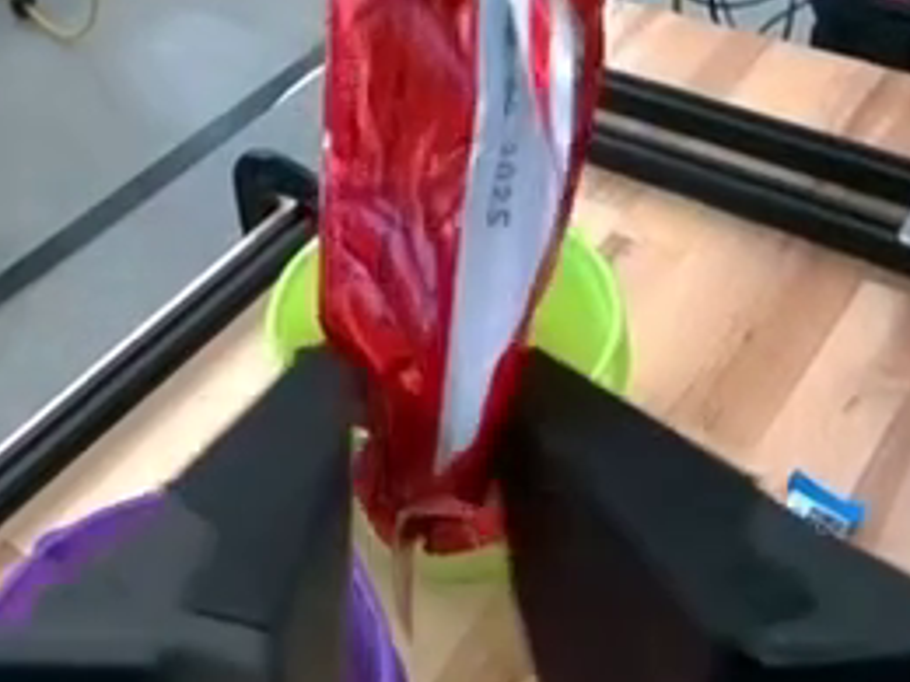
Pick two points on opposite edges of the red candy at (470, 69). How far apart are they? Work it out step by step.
Real size ≈ 2.3 cm
Edge pixels: (327, 69), (596, 69)
Size in the image = 596 - 327 = 269 px
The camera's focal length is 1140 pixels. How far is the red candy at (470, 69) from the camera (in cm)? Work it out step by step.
Distance from the camera = focal length * real size / size in the image = 1140 * 2.3 / 269 = 9.7 cm
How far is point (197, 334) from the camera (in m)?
0.629
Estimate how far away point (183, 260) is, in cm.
198.3
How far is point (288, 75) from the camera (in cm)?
239.6
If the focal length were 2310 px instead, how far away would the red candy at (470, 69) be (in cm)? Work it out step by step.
Distance from the camera = focal length * real size / size in the image = 2310 * 2.3 / 269 = 19.8 cm
